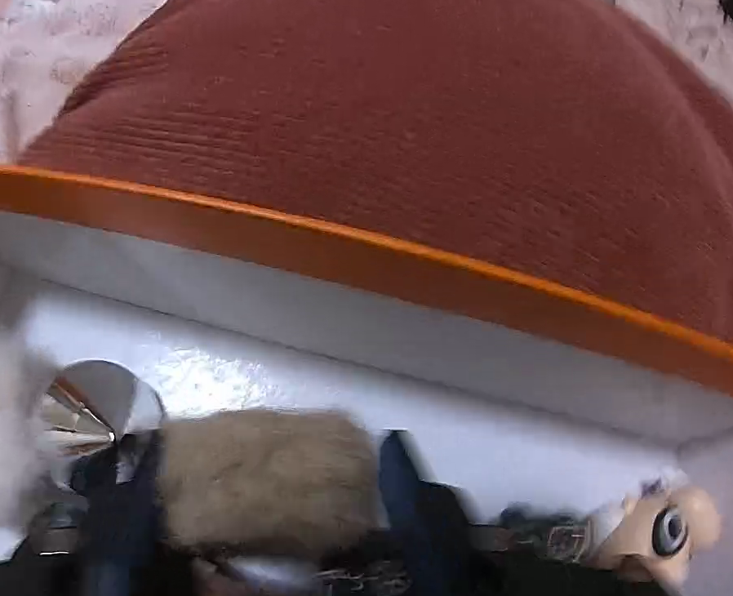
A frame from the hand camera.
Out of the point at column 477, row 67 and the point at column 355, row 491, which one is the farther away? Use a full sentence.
Ranking the point at column 477, row 67 and the point at column 355, row 491 by depth, the farther comes out as the point at column 477, row 67.

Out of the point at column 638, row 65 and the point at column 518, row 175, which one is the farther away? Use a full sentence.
Ranking the point at column 638, row 65 and the point at column 518, row 175 by depth, the farther comes out as the point at column 638, row 65.

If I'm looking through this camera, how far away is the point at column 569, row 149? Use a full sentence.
The point at column 569, row 149 sits 160 mm from the camera.

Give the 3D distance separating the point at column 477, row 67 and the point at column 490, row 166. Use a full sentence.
Measured point to point, the point at column 477, row 67 and the point at column 490, row 166 are 43 mm apart.

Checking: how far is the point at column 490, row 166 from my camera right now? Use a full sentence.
The distance between the lens and the point at column 490, row 166 is 155 mm.

